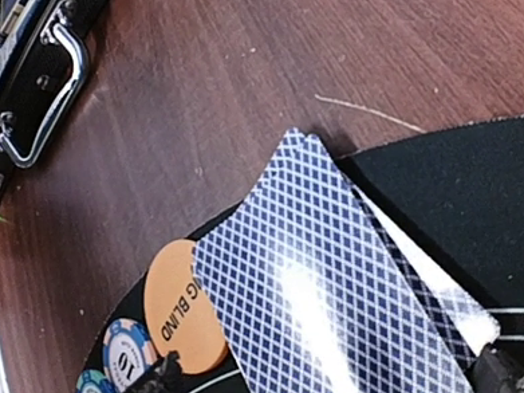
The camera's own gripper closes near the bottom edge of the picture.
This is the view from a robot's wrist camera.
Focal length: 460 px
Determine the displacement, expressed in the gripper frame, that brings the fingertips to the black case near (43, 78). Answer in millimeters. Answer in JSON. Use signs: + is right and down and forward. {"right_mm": -189, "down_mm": -20, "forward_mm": 191}
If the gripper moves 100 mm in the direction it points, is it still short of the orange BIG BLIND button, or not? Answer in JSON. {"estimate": false}
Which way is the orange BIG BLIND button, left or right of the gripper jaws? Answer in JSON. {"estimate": "left"}
